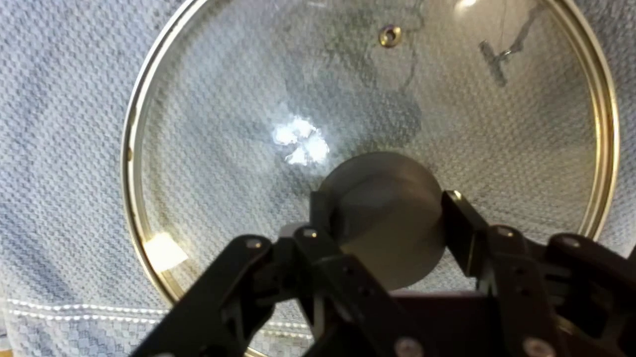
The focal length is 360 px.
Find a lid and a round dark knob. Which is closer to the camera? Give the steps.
Lid: at (213, 148), depth ≈ 21.5 cm
Round dark knob: at (387, 247), depth ≈ 15.4 cm
Depths: 15.4 < 21.5
Answer: round dark knob
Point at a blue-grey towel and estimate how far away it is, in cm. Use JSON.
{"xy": [59, 174], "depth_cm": 22.6}
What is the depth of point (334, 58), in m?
0.197
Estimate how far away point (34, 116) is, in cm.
21.3
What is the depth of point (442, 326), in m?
0.085
